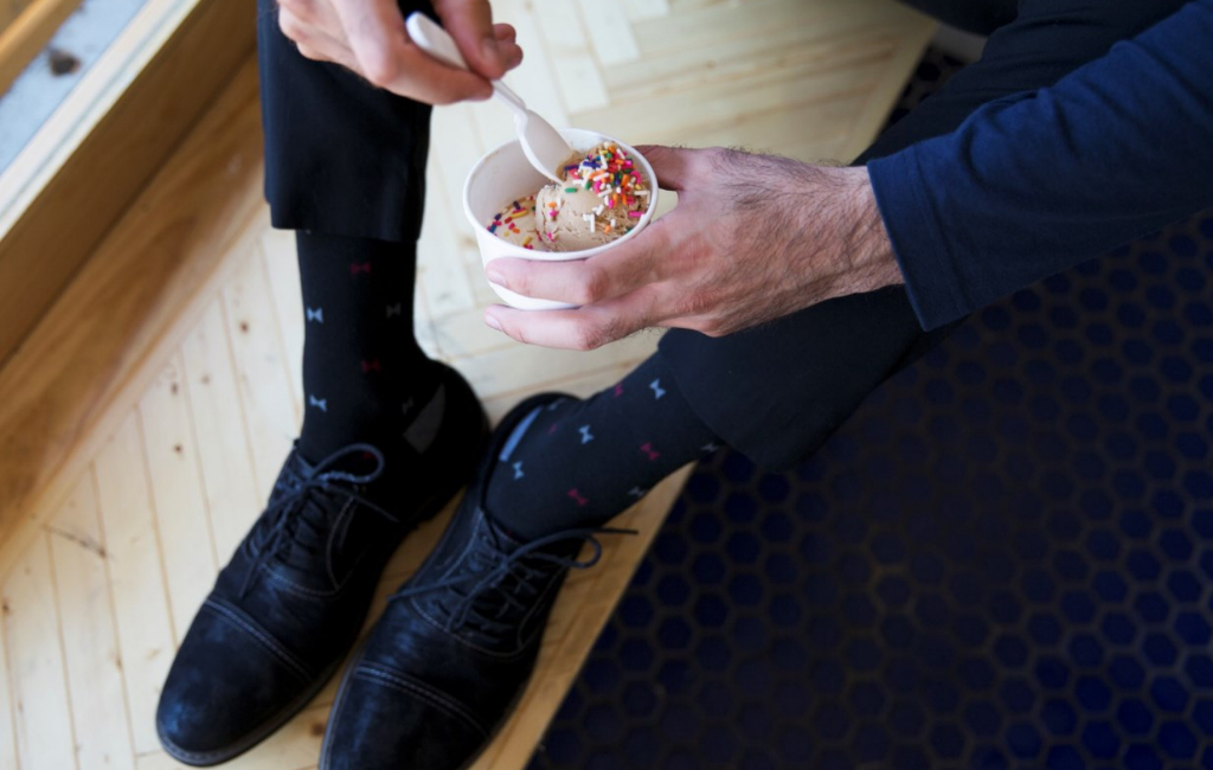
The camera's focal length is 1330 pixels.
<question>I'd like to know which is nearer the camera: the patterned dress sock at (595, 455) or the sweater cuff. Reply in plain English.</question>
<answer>Of the patterned dress sock at (595, 455) and the sweater cuff, the one in front from the camera's view is the sweater cuff.</answer>
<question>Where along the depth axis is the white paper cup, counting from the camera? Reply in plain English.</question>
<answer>From where the picture was taken, the white paper cup is about 71 cm away.</answer>
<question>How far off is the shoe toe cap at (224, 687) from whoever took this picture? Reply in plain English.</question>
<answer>The shoe toe cap at (224, 687) is at a depth of 84 cm.</answer>
